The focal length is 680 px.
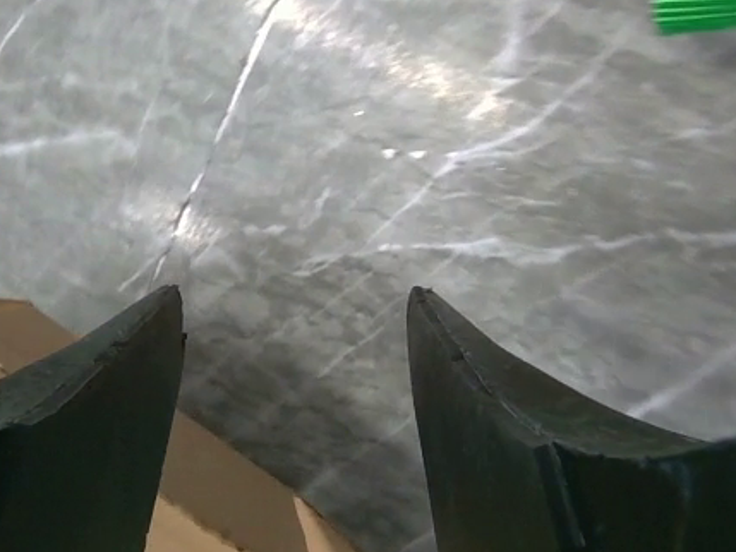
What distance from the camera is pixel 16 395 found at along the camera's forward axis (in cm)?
8.5

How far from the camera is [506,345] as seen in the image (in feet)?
0.819

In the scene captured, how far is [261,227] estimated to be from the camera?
0.894 feet

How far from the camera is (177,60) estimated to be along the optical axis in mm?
274

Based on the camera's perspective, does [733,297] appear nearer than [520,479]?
No

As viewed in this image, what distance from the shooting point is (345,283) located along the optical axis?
0.869 ft

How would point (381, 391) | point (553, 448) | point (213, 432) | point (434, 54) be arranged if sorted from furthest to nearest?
point (213, 432), point (381, 391), point (434, 54), point (553, 448)

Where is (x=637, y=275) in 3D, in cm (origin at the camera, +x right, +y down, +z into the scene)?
(9.0, -0.1, 23.4)

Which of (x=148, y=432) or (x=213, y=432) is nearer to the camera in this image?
(x=148, y=432)

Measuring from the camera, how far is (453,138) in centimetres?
24.5

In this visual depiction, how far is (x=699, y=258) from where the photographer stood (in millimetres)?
227

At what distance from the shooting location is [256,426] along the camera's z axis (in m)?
0.285

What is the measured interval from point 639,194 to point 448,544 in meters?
0.158

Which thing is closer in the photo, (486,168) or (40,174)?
(486,168)

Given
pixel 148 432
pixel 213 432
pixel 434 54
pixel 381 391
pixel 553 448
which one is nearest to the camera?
pixel 553 448

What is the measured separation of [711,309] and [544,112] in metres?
0.084

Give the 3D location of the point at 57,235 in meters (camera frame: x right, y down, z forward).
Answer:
(-0.145, -0.019, 0.304)

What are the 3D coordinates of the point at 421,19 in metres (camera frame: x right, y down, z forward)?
(0.020, -0.094, 0.243)

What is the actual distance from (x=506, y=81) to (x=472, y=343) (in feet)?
0.499

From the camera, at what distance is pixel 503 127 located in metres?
0.239

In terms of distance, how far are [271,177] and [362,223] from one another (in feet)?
0.139

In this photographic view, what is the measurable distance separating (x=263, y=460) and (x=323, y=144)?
13.3cm

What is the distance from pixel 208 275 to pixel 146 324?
0.550 ft
